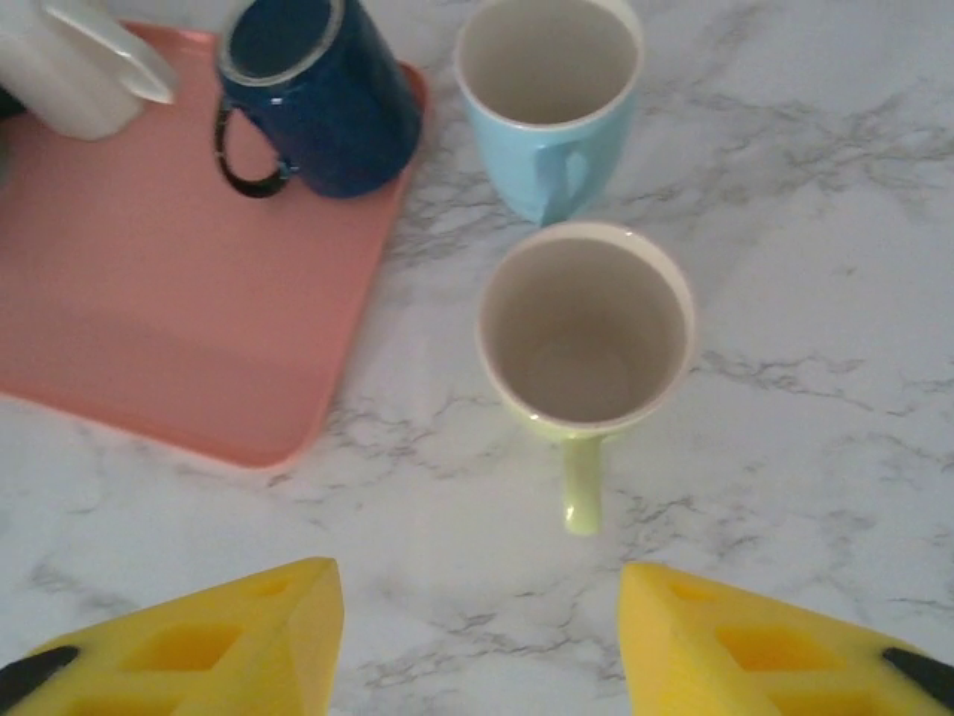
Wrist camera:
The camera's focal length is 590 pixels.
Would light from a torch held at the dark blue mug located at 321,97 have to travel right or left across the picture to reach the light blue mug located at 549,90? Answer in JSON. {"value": "right"}
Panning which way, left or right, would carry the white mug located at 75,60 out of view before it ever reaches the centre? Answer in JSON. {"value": "right"}
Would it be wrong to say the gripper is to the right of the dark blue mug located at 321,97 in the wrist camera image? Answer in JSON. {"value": "no"}
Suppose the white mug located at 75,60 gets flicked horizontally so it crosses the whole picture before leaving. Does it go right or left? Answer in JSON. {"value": "right"}
